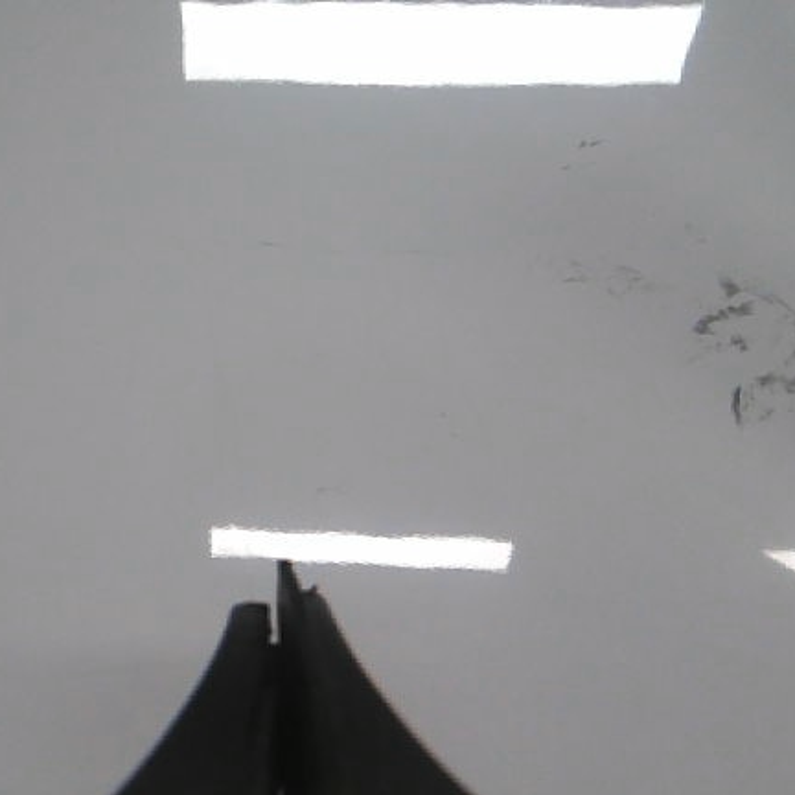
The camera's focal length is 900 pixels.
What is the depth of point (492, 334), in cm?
35.6
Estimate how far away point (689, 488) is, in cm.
34.2
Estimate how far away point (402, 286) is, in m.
0.36
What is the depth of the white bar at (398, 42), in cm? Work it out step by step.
True span ~ 20.6 cm
Edge pixels: (184, 42), (689, 44)
Span in pixels = sqrt((689 - 184)**2 + (44 - 42)**2) = 505 px
Distance from the camera = focal length * true span / span in pixels = 900 * 20.6 / 505 = 36.7 cm
